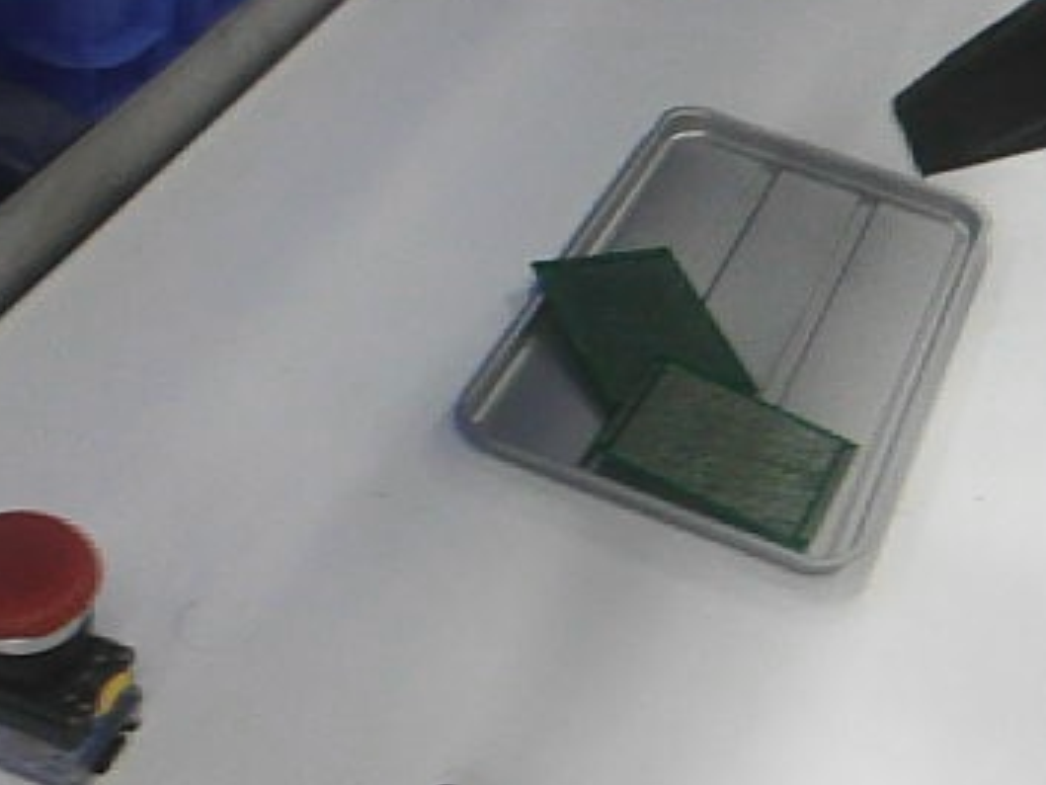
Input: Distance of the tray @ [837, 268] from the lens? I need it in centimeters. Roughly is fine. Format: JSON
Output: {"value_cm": 59}
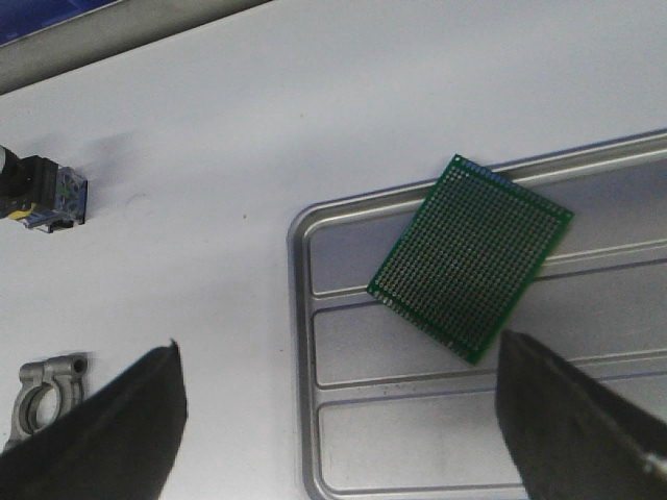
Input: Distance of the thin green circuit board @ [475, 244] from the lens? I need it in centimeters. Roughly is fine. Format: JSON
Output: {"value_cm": 24}
